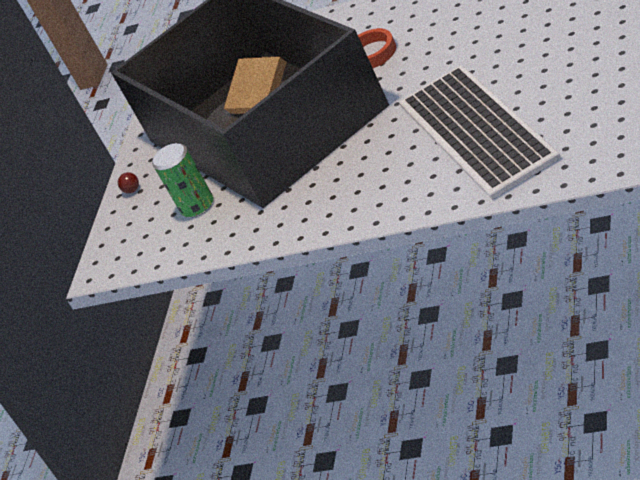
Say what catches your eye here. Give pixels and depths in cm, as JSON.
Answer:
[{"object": "can", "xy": [183, 180], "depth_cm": 276.6}, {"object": "ball", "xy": [128, 182], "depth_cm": 292.6}]

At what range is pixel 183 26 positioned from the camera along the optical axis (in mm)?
3005

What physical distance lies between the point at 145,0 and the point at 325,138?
7.169ft

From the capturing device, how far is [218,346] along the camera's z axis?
350.2 cm

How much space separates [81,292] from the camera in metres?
2.783

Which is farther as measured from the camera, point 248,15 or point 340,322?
point 340,322

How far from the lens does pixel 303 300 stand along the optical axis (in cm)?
350.7

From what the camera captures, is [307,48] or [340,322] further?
[340,322]

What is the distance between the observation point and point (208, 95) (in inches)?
121.64

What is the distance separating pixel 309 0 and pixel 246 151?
72.25 inches

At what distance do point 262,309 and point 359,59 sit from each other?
36.19 inches

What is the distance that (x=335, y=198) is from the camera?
270.2 cm

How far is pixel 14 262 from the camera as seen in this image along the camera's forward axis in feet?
10.161

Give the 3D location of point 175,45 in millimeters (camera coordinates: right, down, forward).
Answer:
(-271, -365, 3009)

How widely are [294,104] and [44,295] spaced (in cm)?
75.8

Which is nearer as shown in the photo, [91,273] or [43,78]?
[91,273]

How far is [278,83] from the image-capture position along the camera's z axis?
9.540 ft

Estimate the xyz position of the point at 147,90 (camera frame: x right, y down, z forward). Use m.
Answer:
(-0.307, -0.266, 2.859)
